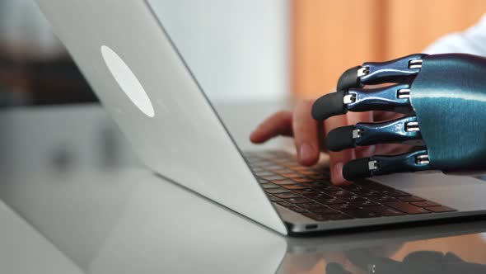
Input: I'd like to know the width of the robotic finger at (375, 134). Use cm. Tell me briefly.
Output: Measured across, the robotic finger at (375, 134) comes to 1.5 centimeters.
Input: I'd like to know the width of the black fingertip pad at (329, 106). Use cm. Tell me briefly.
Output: Measured across, the black fingertip pad at (329, 106) comes to 1.6 centimeters.
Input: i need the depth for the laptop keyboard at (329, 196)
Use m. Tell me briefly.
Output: The laptop keyboard at (329, 196) sits 0.692 meters from the camera.
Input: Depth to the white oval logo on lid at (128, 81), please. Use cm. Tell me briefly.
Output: The white oval logo on lid at (128, 81) is at a depth of 68.3 centimeters.
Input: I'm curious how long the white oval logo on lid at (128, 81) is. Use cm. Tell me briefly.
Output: Measured end to end, the white oval logo on lid at (128, 81) is approximately 6.1 centimeters.
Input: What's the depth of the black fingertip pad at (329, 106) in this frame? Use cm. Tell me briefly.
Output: Looking through the camera, the black fingertip pad at (329, 106) is about 72.3 centimeters away.
